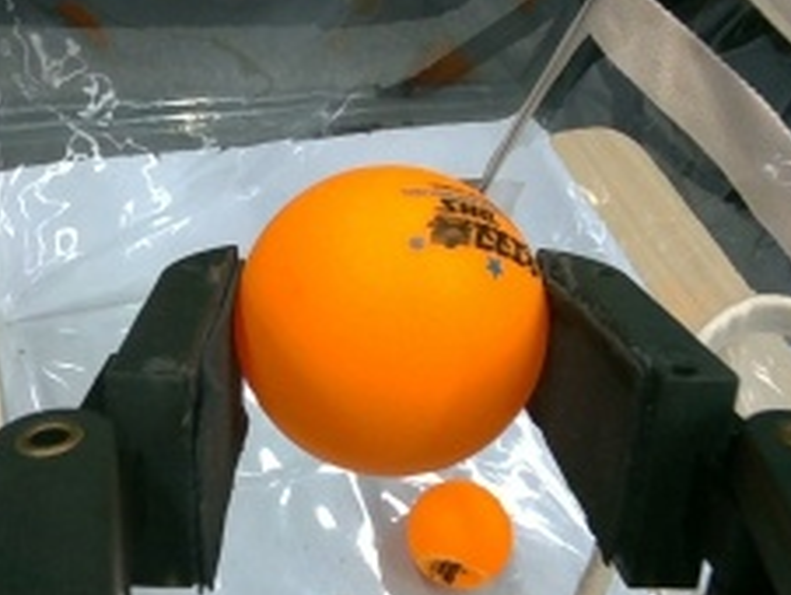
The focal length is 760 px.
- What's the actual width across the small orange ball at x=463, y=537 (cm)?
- 3.7cm.
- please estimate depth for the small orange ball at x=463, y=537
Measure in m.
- 0.281m.
